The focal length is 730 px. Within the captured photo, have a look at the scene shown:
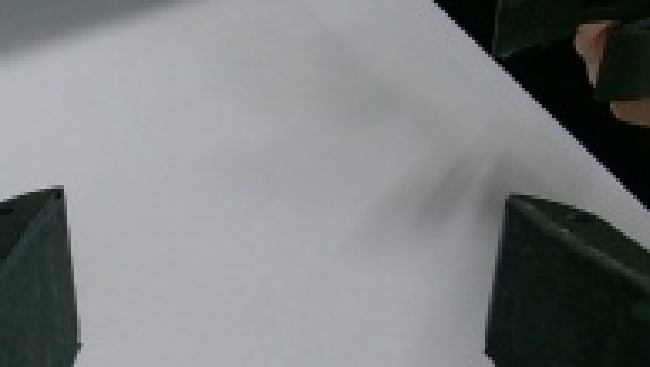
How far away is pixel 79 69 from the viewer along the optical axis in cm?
26.6

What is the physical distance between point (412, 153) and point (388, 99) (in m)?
0.039

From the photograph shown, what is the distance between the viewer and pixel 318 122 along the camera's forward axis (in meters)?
0.339

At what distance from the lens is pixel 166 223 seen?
242 mm

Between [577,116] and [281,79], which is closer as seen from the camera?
[281,79]

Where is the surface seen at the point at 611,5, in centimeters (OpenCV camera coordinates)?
(11.1, -6.9, 31.2)

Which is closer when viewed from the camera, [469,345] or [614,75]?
[614,75]

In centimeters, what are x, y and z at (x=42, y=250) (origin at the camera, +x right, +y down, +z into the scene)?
(-3.6, 0.8, 9.0)

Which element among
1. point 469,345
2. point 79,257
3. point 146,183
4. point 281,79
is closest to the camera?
point 79,257

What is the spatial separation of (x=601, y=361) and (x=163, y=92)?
228 mm

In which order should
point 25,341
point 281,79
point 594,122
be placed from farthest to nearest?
point 594,122 → point 281,79 → point 25,341

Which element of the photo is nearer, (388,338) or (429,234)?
(388,338)

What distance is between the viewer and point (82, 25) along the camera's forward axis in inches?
11.17

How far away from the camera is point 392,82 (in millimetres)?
409

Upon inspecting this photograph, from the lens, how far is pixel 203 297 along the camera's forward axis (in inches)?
9.09

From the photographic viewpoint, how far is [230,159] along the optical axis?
0.285 meters

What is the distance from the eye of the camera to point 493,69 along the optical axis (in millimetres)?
514

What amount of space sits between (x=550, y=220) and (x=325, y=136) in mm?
237

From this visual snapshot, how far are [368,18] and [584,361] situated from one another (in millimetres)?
372

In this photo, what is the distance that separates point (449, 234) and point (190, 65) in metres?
0.140

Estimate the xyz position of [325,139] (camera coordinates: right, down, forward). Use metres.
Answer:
(-0.001, -0.019, 0.334)

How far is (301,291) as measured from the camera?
0.856ft

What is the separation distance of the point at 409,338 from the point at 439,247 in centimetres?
6.5
